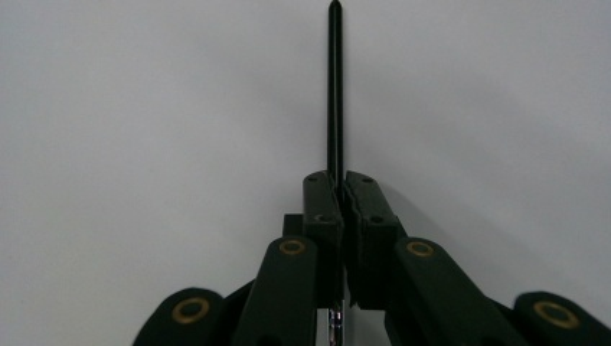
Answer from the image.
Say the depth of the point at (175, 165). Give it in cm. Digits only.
11.8

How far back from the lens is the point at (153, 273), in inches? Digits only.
4.3

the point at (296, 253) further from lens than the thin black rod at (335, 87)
no

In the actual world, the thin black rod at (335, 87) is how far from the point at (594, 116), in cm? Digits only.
9.5

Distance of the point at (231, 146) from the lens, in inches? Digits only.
4.7

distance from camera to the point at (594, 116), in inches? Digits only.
4.5

